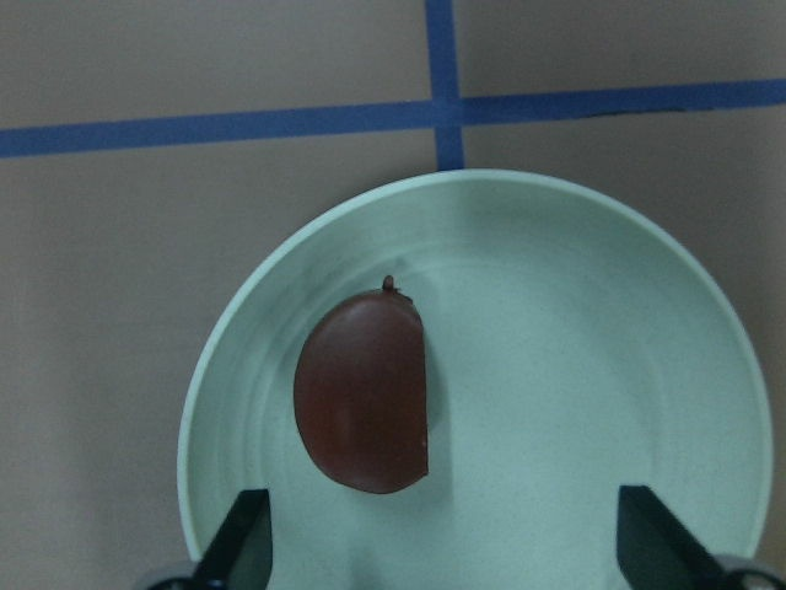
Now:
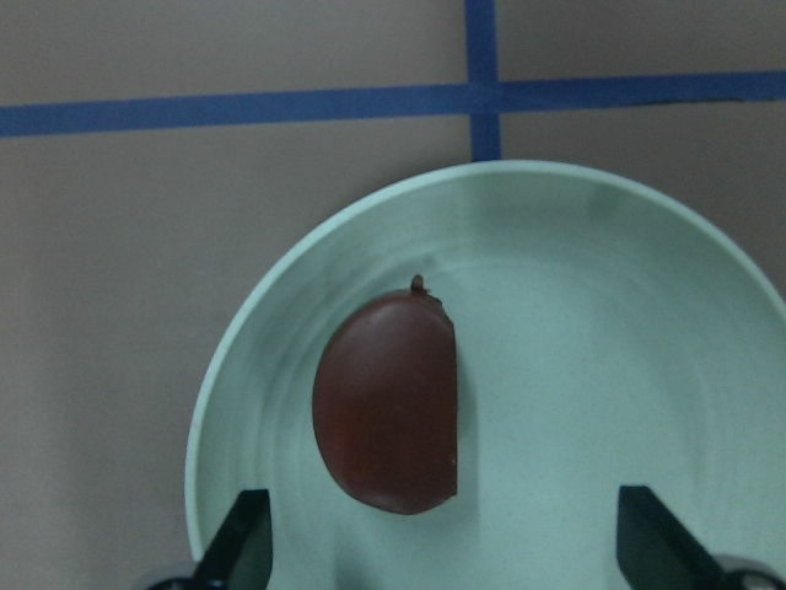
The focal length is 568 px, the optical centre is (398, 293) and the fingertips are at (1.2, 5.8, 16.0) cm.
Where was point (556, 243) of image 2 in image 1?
[518, 244]
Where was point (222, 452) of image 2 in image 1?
[212, 444]
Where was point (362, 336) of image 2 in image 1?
[338, 332]
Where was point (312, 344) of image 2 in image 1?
[294, 341]
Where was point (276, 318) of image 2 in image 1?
[259, 318]
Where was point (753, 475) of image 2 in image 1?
[705, 452]
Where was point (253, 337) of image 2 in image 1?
[238, 336]
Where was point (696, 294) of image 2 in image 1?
[647, 288]
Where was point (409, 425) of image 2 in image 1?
[382, 411]
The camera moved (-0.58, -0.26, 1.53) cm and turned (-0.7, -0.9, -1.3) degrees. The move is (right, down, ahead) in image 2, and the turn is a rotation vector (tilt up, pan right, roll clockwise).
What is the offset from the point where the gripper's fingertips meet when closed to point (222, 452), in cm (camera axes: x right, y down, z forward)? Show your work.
Match in image 1: (212, 444)
Lens distortion: small
Corrected for the turn = (212, 444) rotated by (0.7, 0.9, 1.3) degrees = (219, 432)
Disparity in y = 432 - 452 = -20 px
Pixels from centre = 432 - 293 = 139 px
Depth = (focal length × move down - pixels from centre × move ahead) / disparity = (568 × (-0.26) - 139 × 1.53) / (-20) = (-147.68 - 212.67) / (-20) = -360.35 / (-20) = 18.0 cm
Right of the camera = (x - centre x) × depth / focal length = (222 - 398) × 18.0 / 568 = -5.6 cm
Down from the camera = (y - centre y) × depth / focal length = (452 - 293) × 18.0 / 568 = 5.0 cm
Offset = (right, down, depth) - fingertips = (-5.6, 5.0, 18.0) - (1.2, 5.8, 16.0) = (-6.8, -0.8, 2.0) cm
Between the fingers? no
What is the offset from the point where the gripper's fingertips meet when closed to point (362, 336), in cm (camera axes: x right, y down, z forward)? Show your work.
Match in image 1: (338, 332)
Lens distortion: small
Corrected for the turn = (338, 332) rotated by (0.7, 0.9, 1.3) degrees = (346, 324)
Disparity in x = 346 - 362 = -16 px
Pixels from centre = 346 - 398 = -52 px
Depth = (focal length × move right - pixels from centre × move ahead) / disparity = (568 × (-0.58) - (-52) × 1.53) / (-16) = (-329.44 - (-79.56)) / (-16) = -249.88 / (-16) = 15.6 cm
Right of the camera = (x - centre x) × depth / focal length = (362 - 398) × 15.6 / 568 = -1.0 cm
Down from the camera = (y - centre y) × depth / focal length = (336 - 293) × 15.6 / 568 = 1.2 cm
Offset = (right, down, depth) - fingertips = (-1.0, 1.2, 15.6) - (1.2, 5.8, 16.0) = (-2.2, -4.6, -0.4) cm
Between the fingers? no
